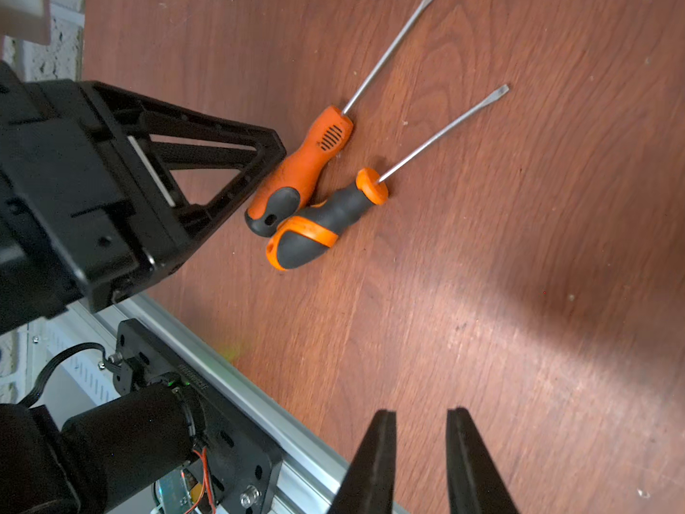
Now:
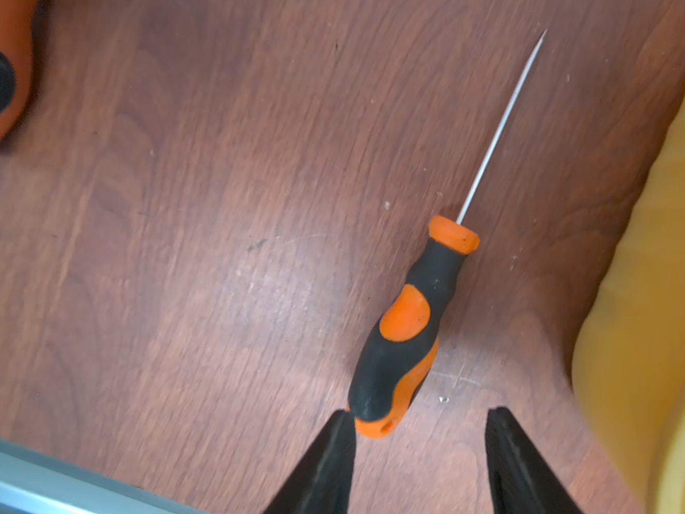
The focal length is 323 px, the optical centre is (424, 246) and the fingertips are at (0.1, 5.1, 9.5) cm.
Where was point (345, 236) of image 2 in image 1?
[533, 322]
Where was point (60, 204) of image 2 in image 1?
[346, 294]
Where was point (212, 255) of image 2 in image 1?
[431, 331]
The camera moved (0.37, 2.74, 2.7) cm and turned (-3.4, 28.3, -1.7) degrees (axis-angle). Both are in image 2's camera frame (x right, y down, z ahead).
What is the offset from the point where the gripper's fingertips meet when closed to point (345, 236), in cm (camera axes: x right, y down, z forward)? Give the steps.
Match in image 1: (533, 322)
Lens distortion: small, but non-square pixels can throw off triangulation
Depth ≈ 12.7 cm
Right of the camera = (x − centre x) × depth / focal length = (345 − 424) × 12.7 / 323 = -3.1 cm
Down from the camera = (y − centre y) × depth / focal length = (236 − 246) × 12.7 / 323 = -0.4 cm
From the fingertips = (right, down, depth) − fingertips = (-3.1, -0.4, 12.7) − (0.1, 5.1, 9.5) = (-3.2, -5.5, 3.2) cm
Is that point where the fingertips would close? no
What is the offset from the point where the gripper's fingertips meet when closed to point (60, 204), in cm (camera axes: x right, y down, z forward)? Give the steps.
Match in image 1: (346, 294)
Lens distortion: small, but non-square pixels can throw off triangulation
Depth ≈ 11.6 cm
Right of the camera = (x − centre x) × depth / focal length = (60 − 424) × 11.6 / 323 = -13.1 cm
Down from the camera = (y − centre y) × depth / focal length = (204 − 246) × 11.6 / 323 = -1.5 cm
From the fingertips = (right, down, depth) − fingertips = (-13.1, -1.5, 11.6) − (0.1, 5.1, 9.5) = (-13.2, -6.6, 2.1) cm
Is that point where the fingertips would close? no
